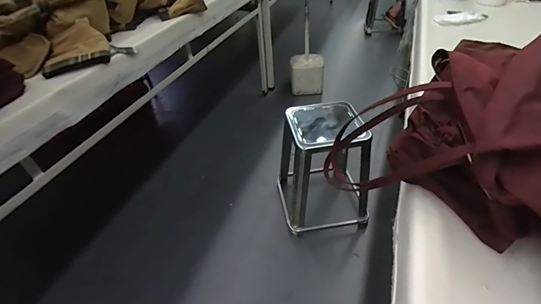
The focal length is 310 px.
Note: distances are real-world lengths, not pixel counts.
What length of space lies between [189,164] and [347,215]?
0.844 meters

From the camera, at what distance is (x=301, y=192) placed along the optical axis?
1.205 meters

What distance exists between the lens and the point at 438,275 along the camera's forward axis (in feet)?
1.429

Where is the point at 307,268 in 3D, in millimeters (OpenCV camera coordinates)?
(150, 470, 1252)

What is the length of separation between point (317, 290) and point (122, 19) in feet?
4.080

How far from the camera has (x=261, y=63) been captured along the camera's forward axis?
2105mm

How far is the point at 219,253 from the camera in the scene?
127.5 cm

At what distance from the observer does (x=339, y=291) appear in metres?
1.171

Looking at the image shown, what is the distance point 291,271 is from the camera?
125.1 centimetres

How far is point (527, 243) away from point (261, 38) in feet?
6.035

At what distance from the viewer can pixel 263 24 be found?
200.3cm

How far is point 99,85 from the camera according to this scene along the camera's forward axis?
2.840 ft

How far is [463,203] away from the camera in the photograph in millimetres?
473

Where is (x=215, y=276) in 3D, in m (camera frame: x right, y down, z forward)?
(-0.217, 0.491, 1.222)

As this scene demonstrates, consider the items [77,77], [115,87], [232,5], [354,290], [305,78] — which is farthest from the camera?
[305,78]

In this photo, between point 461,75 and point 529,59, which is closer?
point 529,59

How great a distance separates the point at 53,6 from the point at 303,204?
3.357 feet

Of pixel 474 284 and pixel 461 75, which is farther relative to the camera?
pixel 461 75

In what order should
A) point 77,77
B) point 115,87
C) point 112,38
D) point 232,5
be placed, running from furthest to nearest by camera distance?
point 232,5 > point 112,38 > point 115,87 > point 77,77

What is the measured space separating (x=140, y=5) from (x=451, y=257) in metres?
1.223

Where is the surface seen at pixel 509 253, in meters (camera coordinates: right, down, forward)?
(0.346, 0.148, 0.450)

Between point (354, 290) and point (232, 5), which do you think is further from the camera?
point (232, 5)

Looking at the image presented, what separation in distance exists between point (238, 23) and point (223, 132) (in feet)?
2.104
